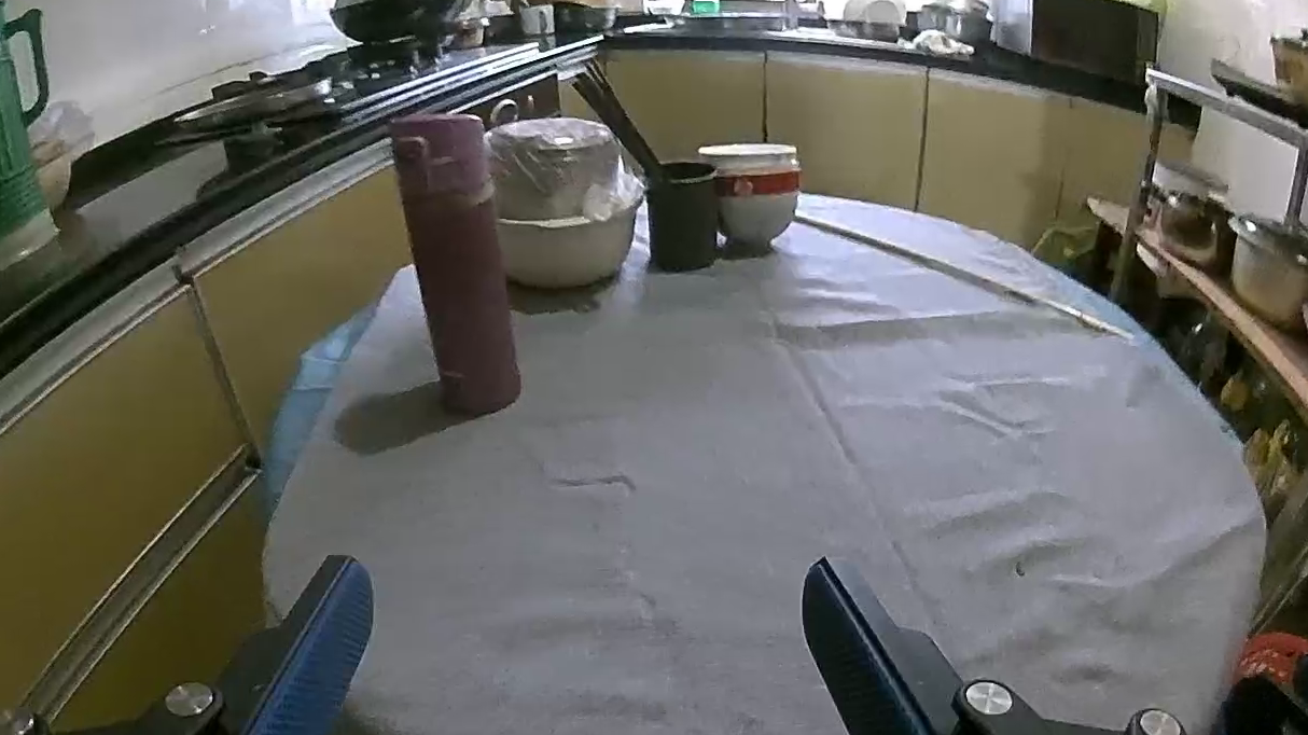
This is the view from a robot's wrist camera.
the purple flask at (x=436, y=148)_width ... 6 centimetres
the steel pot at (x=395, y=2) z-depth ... 111 centimetres
